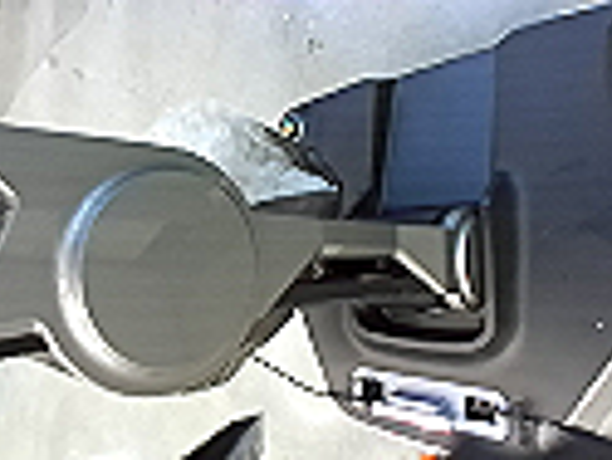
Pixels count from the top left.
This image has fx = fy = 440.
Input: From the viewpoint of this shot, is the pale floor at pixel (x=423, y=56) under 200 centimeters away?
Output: yes
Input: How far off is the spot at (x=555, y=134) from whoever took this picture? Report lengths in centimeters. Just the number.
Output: 48.0
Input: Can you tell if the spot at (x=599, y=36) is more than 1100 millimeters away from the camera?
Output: no
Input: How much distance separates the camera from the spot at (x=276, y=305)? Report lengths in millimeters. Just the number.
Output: 322
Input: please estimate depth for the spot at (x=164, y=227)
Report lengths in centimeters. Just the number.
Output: 23.7
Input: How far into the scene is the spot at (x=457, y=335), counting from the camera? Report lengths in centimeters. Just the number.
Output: 52.7
